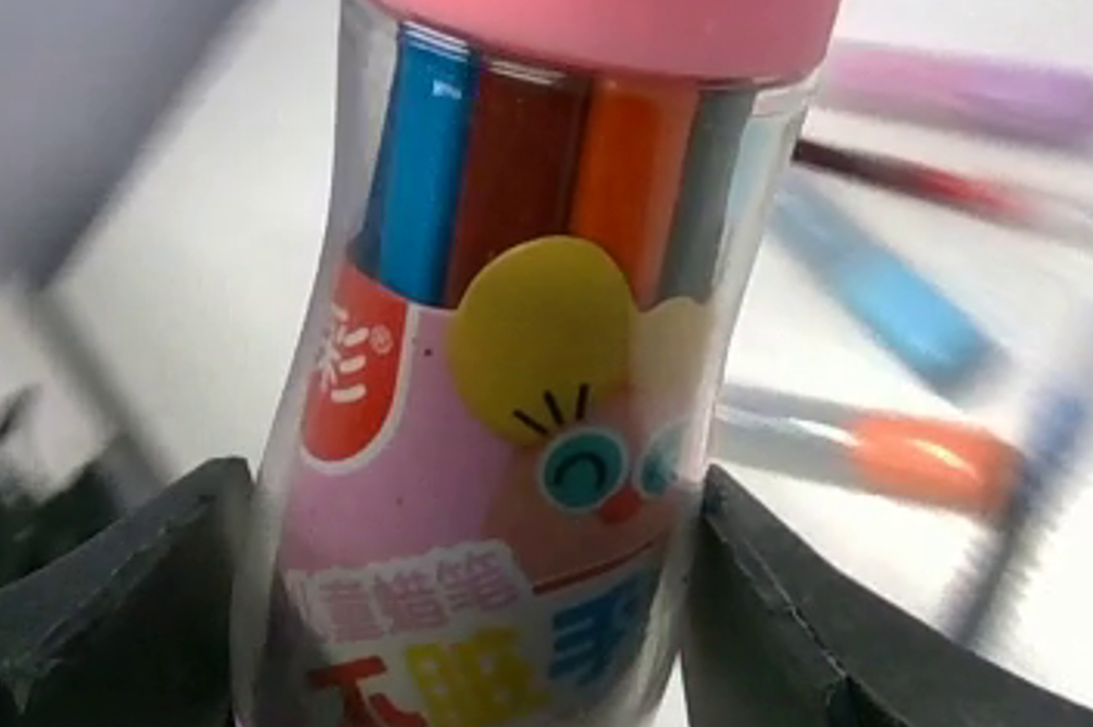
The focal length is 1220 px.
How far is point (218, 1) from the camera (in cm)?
76.6
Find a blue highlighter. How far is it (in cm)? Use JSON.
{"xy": [883, 292], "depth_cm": 38.8}
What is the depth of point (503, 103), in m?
0.11
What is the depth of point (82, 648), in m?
0.09
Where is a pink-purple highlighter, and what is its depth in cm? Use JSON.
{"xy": [1048, 106], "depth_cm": 38.1}
